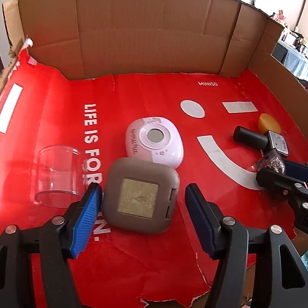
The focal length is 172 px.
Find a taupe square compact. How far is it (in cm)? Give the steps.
Location: (141, 196)
Endpoints: (104, 188), (175, 203)
Apparent size = sqrt((175 - 104)**2 + (203 - 188)**2) = 73 px
Physical size ~ 4.6 cm
Distance = focal length * physical size / apparent size = 172 * 4.6 / 73 = 10.8 cm
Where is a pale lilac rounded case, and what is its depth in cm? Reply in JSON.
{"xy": [155, 141], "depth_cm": 13.3}
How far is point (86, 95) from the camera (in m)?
0.194
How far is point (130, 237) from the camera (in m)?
0.110
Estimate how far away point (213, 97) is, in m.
0.220
